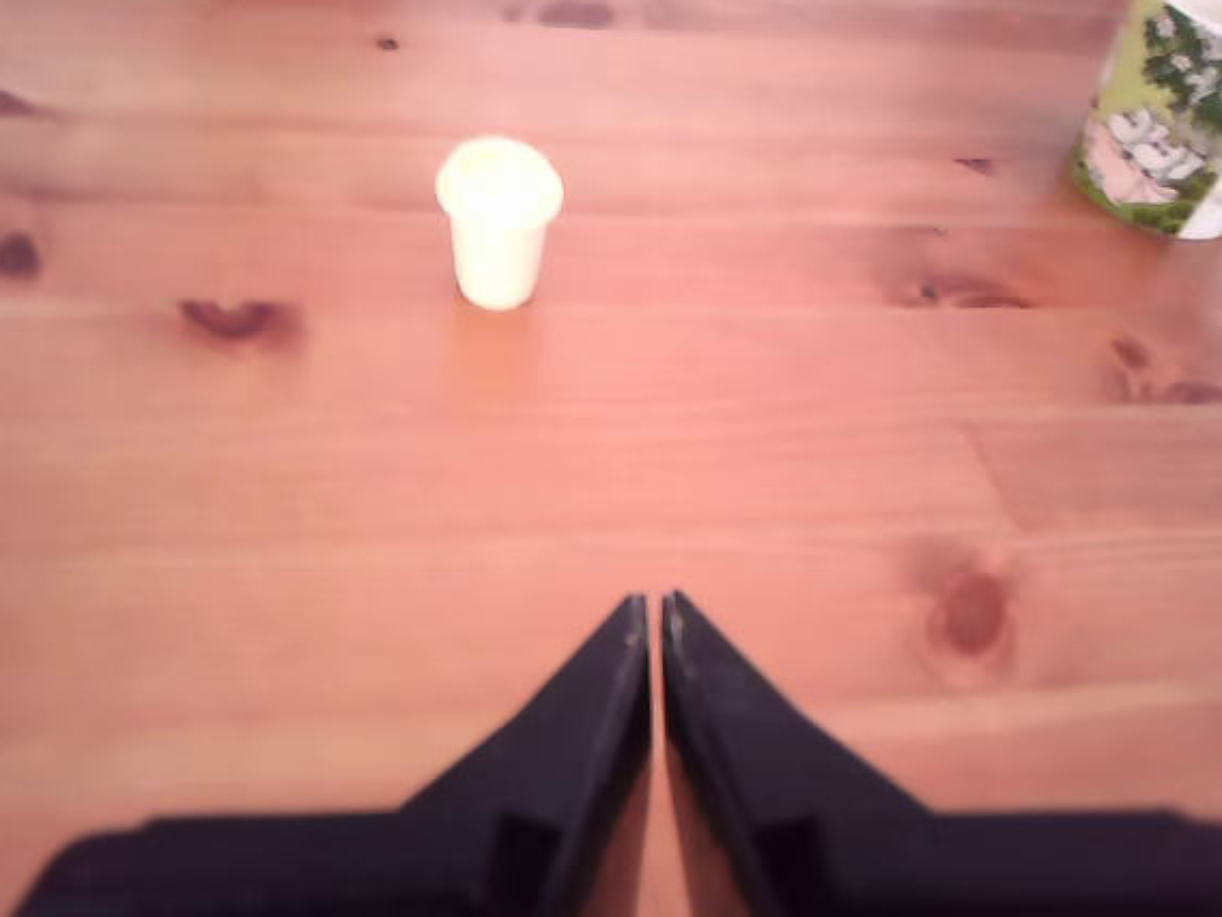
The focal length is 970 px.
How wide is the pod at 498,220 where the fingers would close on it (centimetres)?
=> Best guess: 3.2 centimetres.
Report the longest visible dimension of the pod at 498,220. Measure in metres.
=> Looks like 0.050 metres.
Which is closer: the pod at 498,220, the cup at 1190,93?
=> The pod is closest.
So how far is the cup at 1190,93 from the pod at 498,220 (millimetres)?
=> I get 260 millimetres.
